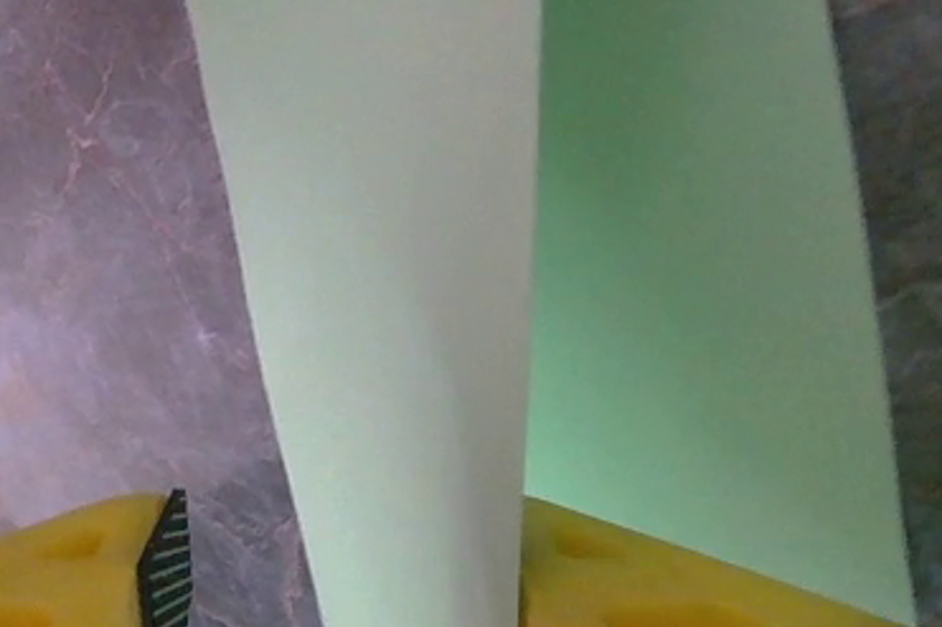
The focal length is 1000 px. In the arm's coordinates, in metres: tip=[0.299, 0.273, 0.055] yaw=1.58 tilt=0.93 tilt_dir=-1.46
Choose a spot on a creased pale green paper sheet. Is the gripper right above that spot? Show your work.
Creased pale green paper sheet: at (707, 415)
Going straight down, the gripper lands at: (586, 377)
Gap right in the picture ≈ 0.014 m
Gap up in the picture ≈ 0.005 m (measured in the arm's xy plane; from this camera angle, the point appears below the landing spot)
Picture right, in the arm's axes = (cos(yaw), sin(yaw)) = (cos(1.58), sin(1.58)) = (-0.009, 1.000)
Picture up, in the arm's axes = (-sin(yaw), cos(yaw)) = (-1.000, -0.009)
Move = gap right × picture right + gap up × picture up = 0.014 × (-0.009, 1.000) + 0.005 × (-1.000, -0.009) = (-0.005, 0.014) m
Goal = tip + move = (0.299, 0.273) + (-0.005, 0.014) = (0.294, 0.287) m
Length of the move = √((-0.005)² + 0.014²) = 0.015 m
Lined up (within 0.02 m)? 0.015 < 0.02, so yes
